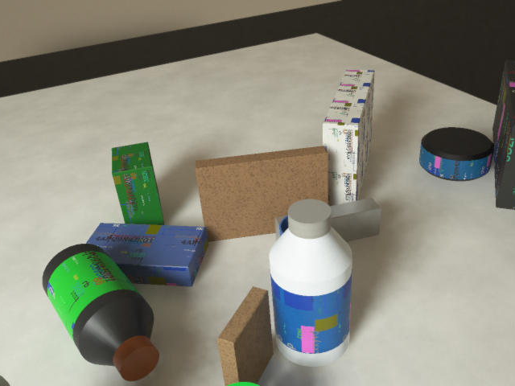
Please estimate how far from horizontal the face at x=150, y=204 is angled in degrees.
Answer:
~90 deg
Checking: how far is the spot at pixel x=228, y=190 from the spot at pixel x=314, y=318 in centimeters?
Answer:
~18.3 cm
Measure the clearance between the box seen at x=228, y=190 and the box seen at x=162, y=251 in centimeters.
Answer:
~0.5 cm
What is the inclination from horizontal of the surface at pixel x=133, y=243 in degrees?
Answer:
~0 deg
